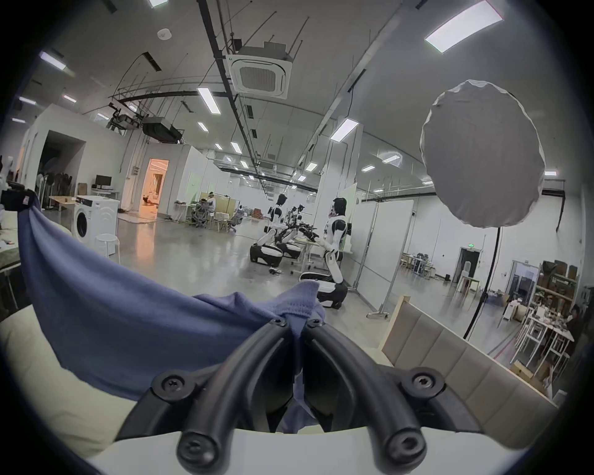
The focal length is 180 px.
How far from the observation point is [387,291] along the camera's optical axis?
7.514 ft

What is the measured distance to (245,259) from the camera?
384.0cm

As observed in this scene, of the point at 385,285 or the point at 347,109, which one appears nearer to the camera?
the point at 385,285

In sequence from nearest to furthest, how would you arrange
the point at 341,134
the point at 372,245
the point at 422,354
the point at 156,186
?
the point at 422,354 → the point at 372,245 → the point at 341,134 → the point at 156,186

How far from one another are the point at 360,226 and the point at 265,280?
2204 mm

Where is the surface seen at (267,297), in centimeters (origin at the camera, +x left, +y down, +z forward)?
(41.6, 83.2, 235.8)

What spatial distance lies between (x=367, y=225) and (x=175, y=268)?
3.512m

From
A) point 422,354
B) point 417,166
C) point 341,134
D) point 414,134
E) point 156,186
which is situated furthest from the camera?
point 417,166

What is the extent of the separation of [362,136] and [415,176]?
3.598 meters

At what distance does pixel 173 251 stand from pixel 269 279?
2.022 meters

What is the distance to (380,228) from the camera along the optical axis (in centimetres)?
285.4

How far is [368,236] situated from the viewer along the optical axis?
321.4cm

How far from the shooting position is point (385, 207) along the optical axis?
2.839m

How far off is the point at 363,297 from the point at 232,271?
93.55 inches

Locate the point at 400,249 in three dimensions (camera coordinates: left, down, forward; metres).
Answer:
(-1.465, 0.170, 2.217)

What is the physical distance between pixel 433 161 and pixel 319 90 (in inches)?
209.15

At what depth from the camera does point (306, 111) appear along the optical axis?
553.0 cm

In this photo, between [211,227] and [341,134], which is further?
[211,227]

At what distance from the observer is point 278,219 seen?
12.100 feet

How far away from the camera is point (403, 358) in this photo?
66.8 centimetres

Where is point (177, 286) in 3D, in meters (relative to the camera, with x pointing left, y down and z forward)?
(1.517, 0.618, 1.860)

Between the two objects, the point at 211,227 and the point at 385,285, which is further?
the point at 211,227

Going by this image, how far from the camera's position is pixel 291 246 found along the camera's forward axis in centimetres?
505.8
